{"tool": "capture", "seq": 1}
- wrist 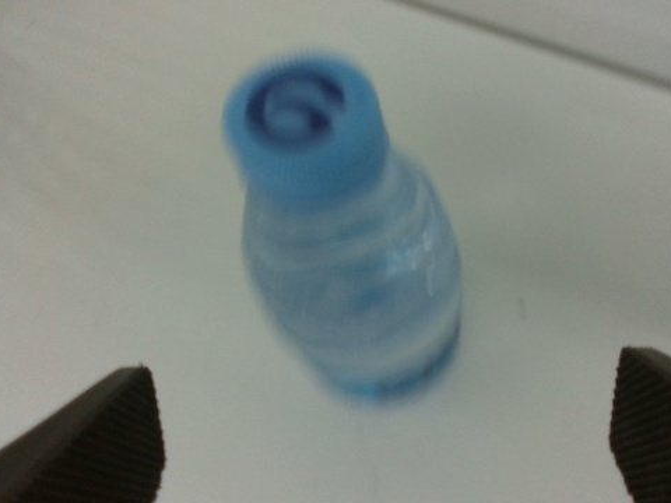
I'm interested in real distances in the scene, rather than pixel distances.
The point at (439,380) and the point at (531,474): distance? 0.049 metres
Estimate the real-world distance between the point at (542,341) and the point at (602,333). 0.025 metres
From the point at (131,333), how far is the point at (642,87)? 0.269 metres
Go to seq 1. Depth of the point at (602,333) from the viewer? 0.257 metres
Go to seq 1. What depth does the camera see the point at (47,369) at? 0.283 metres
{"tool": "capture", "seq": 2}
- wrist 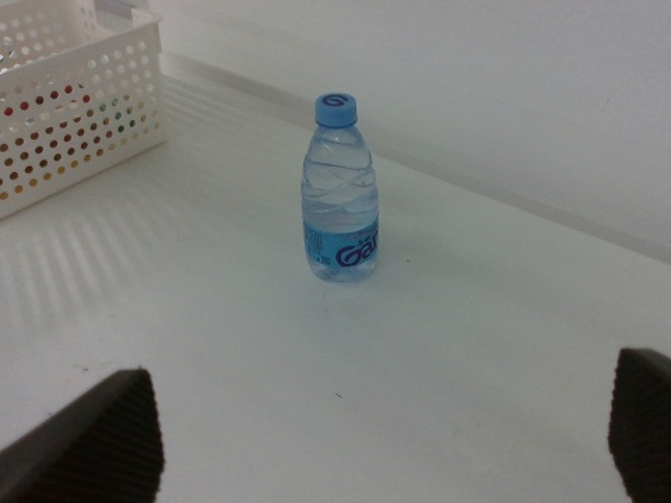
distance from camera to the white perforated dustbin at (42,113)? 0.636 metres
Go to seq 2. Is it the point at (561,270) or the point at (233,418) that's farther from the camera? the point at (561,270)
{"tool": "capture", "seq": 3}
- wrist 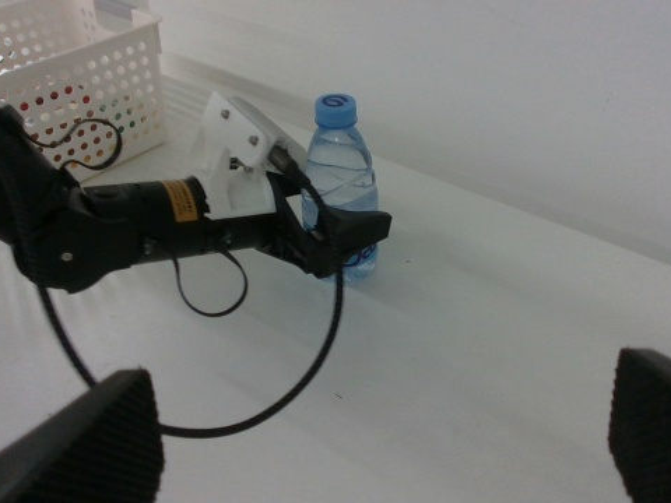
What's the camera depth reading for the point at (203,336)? 0.515 metres
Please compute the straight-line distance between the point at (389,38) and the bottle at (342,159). 0.276 metres
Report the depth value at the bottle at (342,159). 0.497 metres
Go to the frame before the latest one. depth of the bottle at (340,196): 0.511 metres
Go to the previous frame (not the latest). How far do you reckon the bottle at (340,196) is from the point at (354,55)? 0.307 metres
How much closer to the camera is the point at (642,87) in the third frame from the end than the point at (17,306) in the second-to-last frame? 0.241 metres
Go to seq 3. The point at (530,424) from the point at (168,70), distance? 0.777 metres
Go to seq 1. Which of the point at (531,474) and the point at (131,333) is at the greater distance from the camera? the point at (131,333)
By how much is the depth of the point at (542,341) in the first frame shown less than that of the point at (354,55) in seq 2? 0.494 metres
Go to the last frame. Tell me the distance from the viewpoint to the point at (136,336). 0.516 metres
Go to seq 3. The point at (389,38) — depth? 0.709 metres
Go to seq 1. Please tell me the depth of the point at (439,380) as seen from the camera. 0.257 metres
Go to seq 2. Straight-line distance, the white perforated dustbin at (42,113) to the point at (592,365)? 0.558 metres
